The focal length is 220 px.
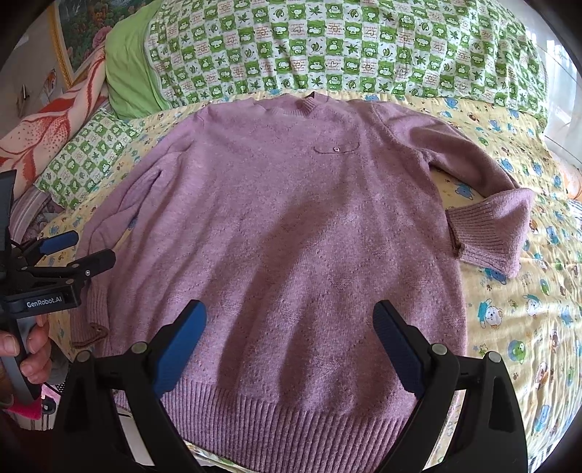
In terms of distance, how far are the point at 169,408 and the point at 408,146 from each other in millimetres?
430

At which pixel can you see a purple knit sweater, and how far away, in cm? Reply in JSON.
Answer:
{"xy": [291, 226], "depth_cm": 24.3}

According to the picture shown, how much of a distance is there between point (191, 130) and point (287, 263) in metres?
0.37

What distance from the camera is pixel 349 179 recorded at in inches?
10.64

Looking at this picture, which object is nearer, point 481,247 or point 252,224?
point 481,247

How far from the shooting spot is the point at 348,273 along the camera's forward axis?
18.5 centimetres

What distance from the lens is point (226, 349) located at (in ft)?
0.57

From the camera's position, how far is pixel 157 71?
42.2 cm

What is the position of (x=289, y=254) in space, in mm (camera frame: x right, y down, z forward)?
(0, 14, 213)

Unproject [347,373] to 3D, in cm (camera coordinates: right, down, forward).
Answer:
(4.3, 9.9, 14.2)

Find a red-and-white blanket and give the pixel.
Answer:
(51, 120)

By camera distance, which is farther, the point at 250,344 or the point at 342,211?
the point at 342,211

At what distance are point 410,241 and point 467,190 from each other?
0.15 metres

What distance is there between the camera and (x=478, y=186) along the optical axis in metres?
0.22

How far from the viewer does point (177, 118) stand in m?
0.49

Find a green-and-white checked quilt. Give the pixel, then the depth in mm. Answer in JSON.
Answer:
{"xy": [346, 55], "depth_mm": 351}

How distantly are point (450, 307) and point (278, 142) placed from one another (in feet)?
1.06

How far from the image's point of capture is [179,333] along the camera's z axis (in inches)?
2.91

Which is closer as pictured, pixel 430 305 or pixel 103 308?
pixel 430 305

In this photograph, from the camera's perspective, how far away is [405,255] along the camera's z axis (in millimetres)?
184
